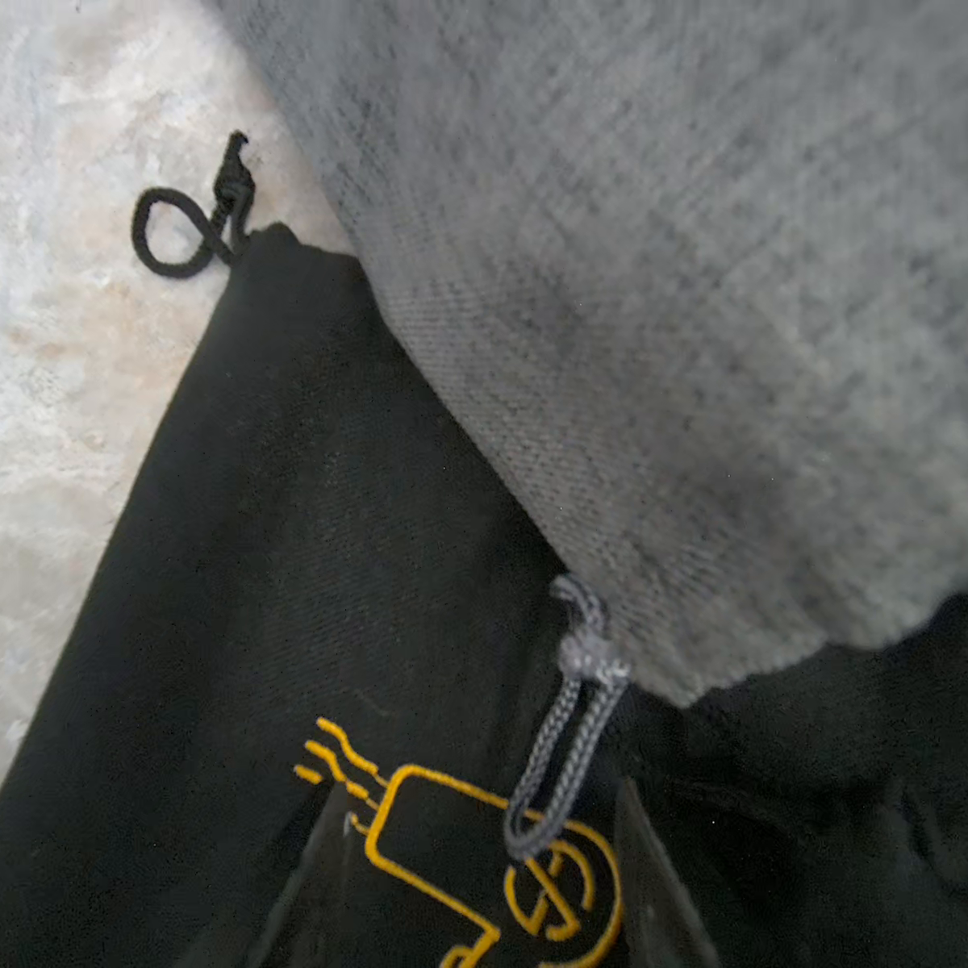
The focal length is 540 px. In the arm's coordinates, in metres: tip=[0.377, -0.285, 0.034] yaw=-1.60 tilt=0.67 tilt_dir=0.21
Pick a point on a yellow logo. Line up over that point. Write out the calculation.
Yellow logo: pixel (562, 902)
Spot straight below the gripper: (498, 773)
Error right in the image ≈ 0.013 m
Error up in the image ≈ -0.021 m
Image right, in the arm's axes = (cos(yaw), sin(yaw)) = (cos(-1.60), sin(-1.60)) = (-0.029, -1.000)
Image up, in the arm's axes = (-sin(yaw), cos(yaw)) = (1.000, -0.029)
Move = error right × image right + error up × image up = 0.013 × (-0.029, -1.000) + (-0.021) × (1.000, -0.029) = (-0.021, -0.012) m
Target = tip + move = (0.377, -0.285) + (-0.021, -0.012) = (0.356, -0.297) m
Distance to move = √((-0.021)² + (-0.012)²) = 0.024 m
Lined up before moving (within 0.02 m)? 0.024 ≥ 0.02, so no
